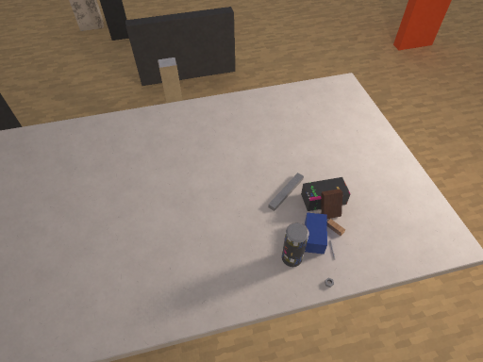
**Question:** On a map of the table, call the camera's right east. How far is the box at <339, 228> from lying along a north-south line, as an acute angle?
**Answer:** ~44°

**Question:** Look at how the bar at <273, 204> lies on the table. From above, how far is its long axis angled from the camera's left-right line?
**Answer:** ~51°

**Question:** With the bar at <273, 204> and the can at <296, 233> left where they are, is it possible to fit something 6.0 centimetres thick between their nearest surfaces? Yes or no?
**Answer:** Yes

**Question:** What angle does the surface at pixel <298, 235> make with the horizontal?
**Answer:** ~2°

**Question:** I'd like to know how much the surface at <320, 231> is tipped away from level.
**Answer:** ~0°

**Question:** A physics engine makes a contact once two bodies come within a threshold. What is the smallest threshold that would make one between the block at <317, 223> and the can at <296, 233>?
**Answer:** ~1.1 centimetres

